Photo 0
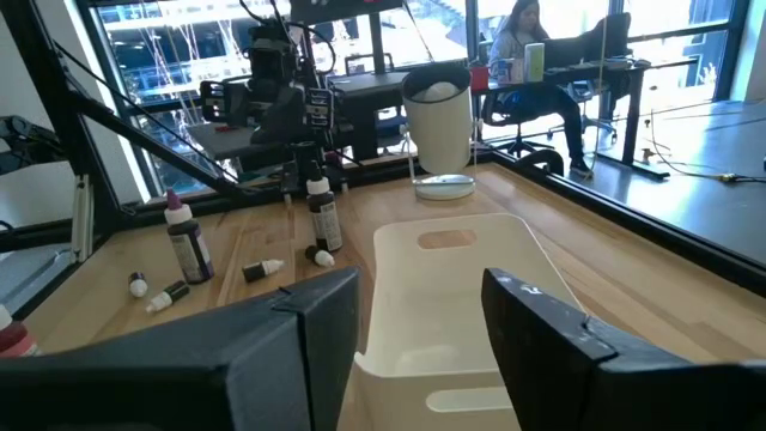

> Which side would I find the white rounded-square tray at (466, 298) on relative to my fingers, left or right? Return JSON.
{"value": "right"}
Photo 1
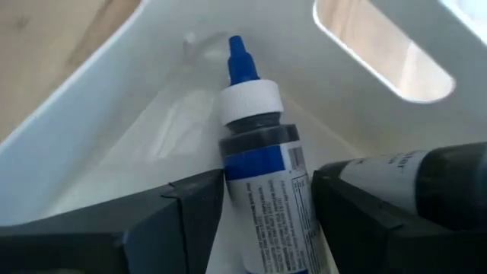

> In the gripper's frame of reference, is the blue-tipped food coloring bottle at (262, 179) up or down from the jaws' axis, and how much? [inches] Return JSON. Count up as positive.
{"up_in": 0.4}
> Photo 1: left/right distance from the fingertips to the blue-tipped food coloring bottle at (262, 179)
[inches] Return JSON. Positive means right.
{"right_in": -0.2}
